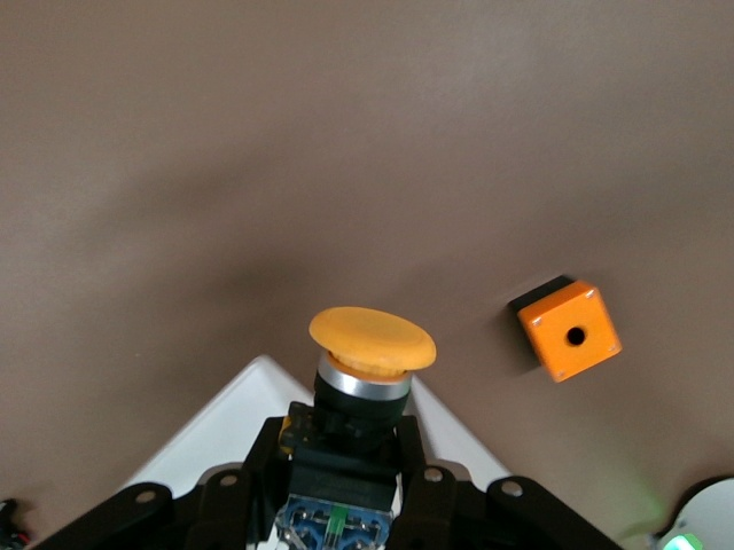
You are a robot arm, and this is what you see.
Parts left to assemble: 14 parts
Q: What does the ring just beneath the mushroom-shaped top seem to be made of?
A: It seems to be made of shiny silver metal.
Q: Does the spot at pixel <187, 448> or the orange square box at <568, 331> sit farther from the camera?
A: the orange square box at <568, 331>
Q: Depth estimate for the round orange cap at <373, 339>, please. Give it in centimeters.
A: roughly 13.1 cm
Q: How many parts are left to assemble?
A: There are 14 parts left to assemble.
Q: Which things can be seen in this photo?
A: Mushroom-shaped push button, small box with a hole, gripper, white object with a green light
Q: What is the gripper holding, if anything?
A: It is holding a push button with a rounded yellow-orange top.
